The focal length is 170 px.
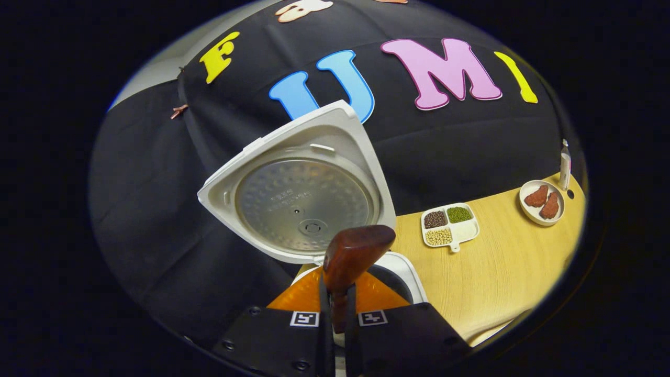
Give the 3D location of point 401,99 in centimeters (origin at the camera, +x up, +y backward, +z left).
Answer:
(30.1, -38.1, -18.5)

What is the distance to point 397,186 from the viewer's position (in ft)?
1.778

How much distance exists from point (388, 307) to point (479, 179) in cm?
63.0

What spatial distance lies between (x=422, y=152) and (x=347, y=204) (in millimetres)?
392

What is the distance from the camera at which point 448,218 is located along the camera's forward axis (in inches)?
15.48

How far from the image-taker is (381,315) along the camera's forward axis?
60 millimetres

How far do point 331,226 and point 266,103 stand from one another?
523 mm

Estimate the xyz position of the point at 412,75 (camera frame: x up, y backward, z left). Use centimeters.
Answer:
(37.8, -32.6, -21.7)

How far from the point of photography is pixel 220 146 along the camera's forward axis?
55.0cm

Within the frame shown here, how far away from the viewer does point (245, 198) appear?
195 millimetres

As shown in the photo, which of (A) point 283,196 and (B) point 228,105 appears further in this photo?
(B) point 228,105

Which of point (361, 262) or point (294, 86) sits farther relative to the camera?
point (294, 86)

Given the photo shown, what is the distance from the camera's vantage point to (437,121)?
39.0 cm

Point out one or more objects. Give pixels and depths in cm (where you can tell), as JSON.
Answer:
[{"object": "small bottle", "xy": [564, 165]}, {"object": "lid", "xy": [301, 196], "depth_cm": 19.3}, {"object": "table", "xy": [502, 272]}, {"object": "spoon", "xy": [354, 256], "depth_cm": 8.4}]

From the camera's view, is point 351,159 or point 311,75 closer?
point 351,159

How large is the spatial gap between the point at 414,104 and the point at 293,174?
431mm

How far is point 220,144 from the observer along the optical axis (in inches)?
21.42

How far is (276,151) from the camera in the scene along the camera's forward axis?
0.516ft
